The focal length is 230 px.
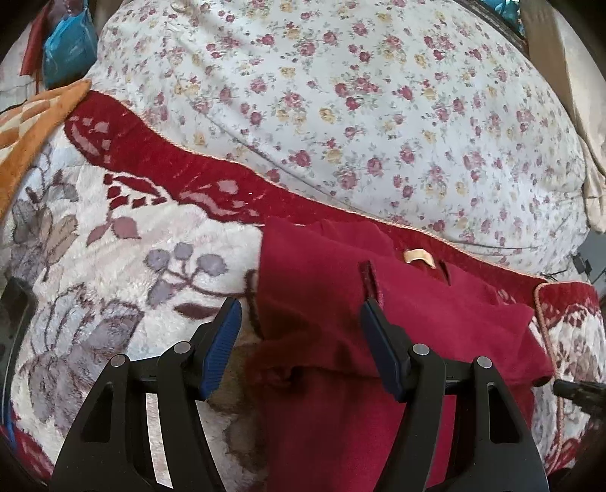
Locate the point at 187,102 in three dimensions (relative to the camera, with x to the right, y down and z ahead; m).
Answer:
(-0.187, -0.242, 0.298)

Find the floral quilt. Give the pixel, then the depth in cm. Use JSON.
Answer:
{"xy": [340, 94], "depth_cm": 30.0}

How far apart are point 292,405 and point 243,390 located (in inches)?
1.38

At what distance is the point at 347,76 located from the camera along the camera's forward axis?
0.291m

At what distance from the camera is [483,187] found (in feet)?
1.081

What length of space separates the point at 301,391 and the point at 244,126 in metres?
0.344

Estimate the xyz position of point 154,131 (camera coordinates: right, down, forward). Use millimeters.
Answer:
(-246, -197, 301)

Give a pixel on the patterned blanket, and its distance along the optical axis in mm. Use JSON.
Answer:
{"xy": [113, 245], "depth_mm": 181}

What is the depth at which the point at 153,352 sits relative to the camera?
0.414 ft

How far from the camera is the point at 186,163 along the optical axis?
1.014ft

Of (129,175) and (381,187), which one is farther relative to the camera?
(381,187)

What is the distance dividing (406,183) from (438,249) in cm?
12.3

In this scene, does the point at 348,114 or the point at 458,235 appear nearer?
the point at 348,114

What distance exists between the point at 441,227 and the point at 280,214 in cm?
28.3

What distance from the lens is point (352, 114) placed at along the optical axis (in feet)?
1.005

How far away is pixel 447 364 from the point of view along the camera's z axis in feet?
0.214

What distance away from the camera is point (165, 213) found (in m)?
0.226

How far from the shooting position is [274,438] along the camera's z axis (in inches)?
4.07

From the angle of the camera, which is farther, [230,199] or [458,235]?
[458,235]
